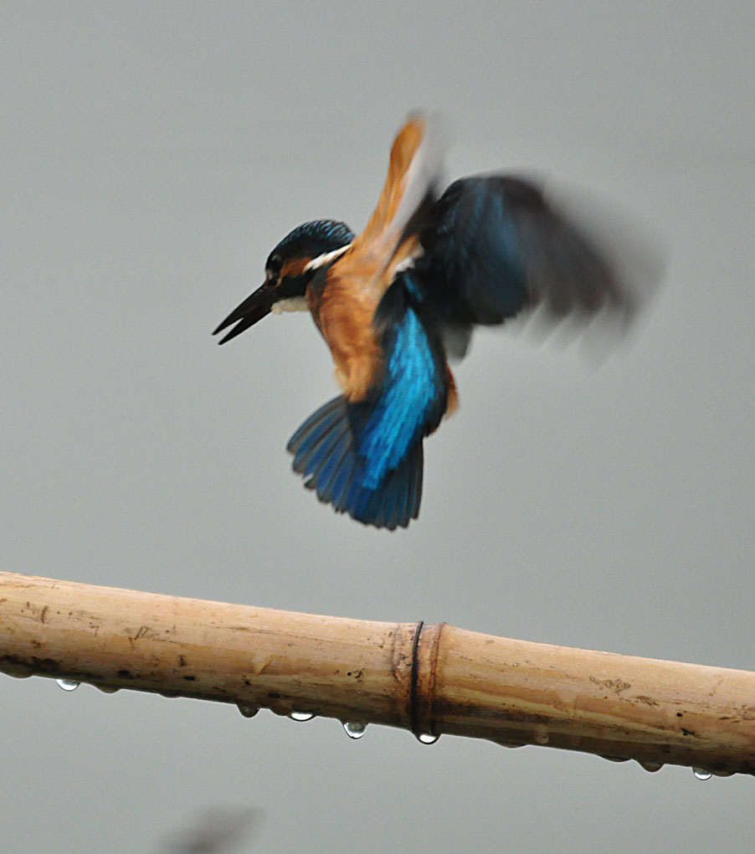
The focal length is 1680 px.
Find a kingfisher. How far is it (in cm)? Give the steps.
Location: (418, 311)
Edges: (299, 472), (514, 175)
Apparent size = sqrt((514 - 299)**2 + (472 - 175)**2) = 367 px
True size ~ 12.5 cm
Depth = focal length * true size / apparent size = 1680 * 12.5 / 367 = 57.2 cm
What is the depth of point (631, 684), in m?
0.453
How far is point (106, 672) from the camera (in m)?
0.473
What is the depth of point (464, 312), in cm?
57.3
